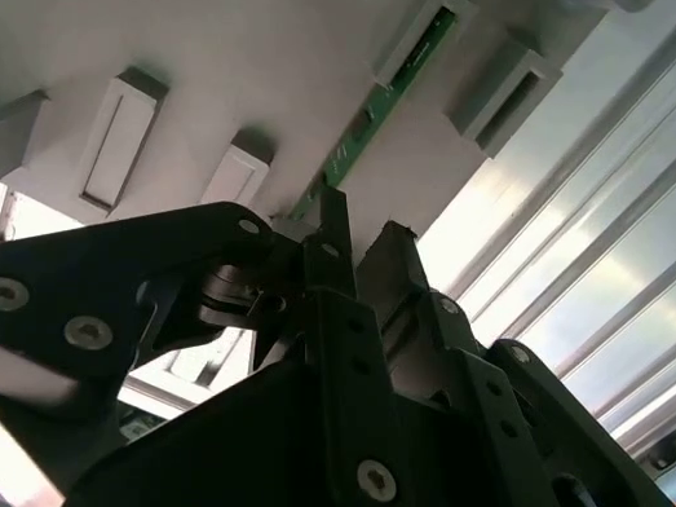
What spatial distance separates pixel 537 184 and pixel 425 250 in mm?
55

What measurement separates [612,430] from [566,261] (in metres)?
0.126

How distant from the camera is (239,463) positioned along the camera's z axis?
6.7cm

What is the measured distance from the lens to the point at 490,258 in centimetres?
23.8

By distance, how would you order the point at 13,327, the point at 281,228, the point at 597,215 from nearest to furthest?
the point at 13,327
the point at 281,228
the point at 597,215

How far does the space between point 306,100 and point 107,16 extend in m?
0.077

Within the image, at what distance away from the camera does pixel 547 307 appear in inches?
9.92

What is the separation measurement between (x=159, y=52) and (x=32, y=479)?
16.3 cm

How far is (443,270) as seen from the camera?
0.242 m

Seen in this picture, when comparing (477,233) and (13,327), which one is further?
(477,233)

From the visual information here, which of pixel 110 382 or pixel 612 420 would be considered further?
pixel 612 420

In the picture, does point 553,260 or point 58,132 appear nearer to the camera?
point 58,132

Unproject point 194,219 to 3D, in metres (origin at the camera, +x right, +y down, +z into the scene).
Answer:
(-0.031, -0.007, 0.108)

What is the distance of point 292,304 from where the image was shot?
117mm

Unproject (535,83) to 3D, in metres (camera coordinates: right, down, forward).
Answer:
(0.065, -0.056, 0.170)

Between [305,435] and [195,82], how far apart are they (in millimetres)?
155

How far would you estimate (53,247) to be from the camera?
8.2 centimetres

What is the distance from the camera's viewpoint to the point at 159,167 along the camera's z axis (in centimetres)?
20.8

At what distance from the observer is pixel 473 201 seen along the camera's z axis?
0.223 meters

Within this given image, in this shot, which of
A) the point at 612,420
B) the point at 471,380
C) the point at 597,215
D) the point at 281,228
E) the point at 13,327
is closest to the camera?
the point at 13,327

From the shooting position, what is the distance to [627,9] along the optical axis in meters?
0.145

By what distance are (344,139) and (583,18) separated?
0.093 metres

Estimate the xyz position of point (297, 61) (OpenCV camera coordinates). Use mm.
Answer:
(-15, -70, 187)
